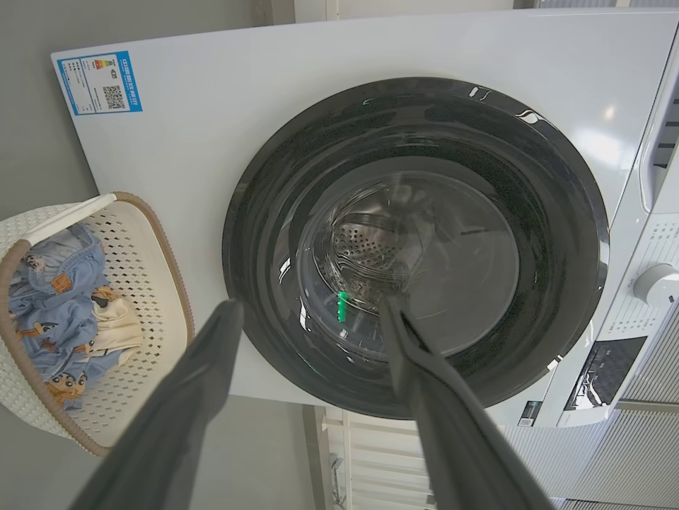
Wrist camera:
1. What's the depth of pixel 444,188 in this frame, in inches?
16.5 inches, roughly.
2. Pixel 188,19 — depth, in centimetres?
67.5 centimetres.
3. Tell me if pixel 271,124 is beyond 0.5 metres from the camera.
Nope
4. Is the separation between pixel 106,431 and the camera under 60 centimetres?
Yep
